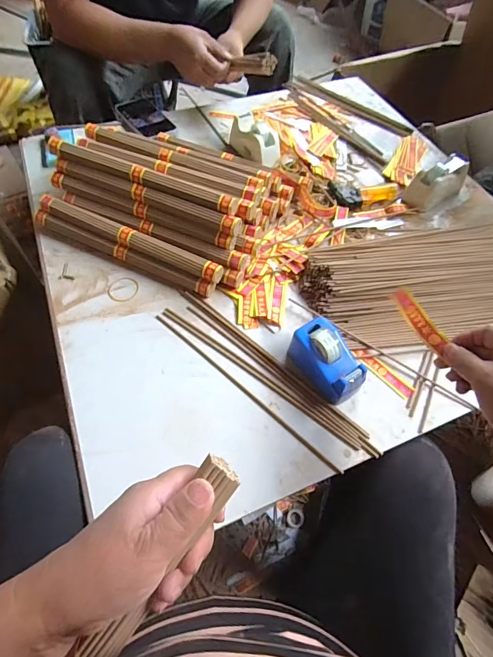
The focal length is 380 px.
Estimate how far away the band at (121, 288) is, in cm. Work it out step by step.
Edges: (107, 290), (138, 290)
True size ≈ 4.7 cm
Size in the image = 138 - 107 = 31 px
Distance from the camera = focal length × true size / size in the image = 380 × 4.7 / 31 = 57.6 cm
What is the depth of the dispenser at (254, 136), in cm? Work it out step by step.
Edges: (232, 124), (279, 159)
True size ≈ 11.4 cm
Size in the image = √((279 - 232)² + (159 - 124)²) = 59 px
Distance from the camera = focal length × true size / size in the image = 380 × 11.4 / 59 = 73.4 cm
